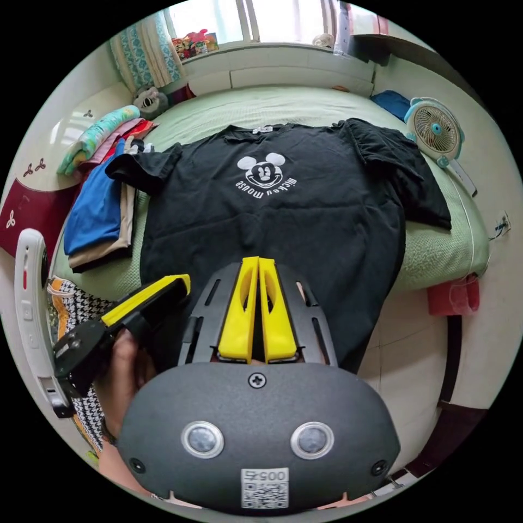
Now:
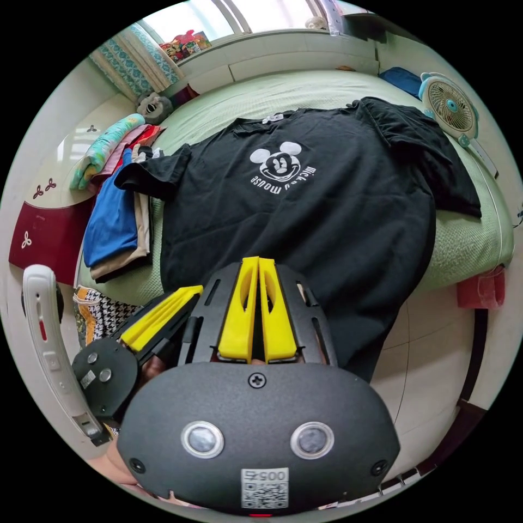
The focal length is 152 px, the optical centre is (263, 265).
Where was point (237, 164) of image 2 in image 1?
[224, 168]
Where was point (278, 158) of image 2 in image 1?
[263, 167]
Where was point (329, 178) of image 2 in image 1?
[309, 189]
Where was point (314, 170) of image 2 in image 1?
[295, 181]
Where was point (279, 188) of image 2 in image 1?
[261, 193]
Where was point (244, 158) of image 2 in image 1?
[232, 163]
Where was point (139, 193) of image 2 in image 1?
[127, 185]
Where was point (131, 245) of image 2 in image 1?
[112, 235]
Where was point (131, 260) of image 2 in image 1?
[111, 251]
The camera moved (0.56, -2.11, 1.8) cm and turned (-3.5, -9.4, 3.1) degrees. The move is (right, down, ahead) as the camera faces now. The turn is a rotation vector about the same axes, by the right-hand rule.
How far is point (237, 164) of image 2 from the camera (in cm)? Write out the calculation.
Same point in image 1: (224, 168)
Lens distortion: too large to triangulate
Depth ≈ 30.1 cm
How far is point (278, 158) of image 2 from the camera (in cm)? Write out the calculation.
Same point in image 1: (263, 167)
Lens distortion: too large to triangulate
Depth ≈ 27.6 cm
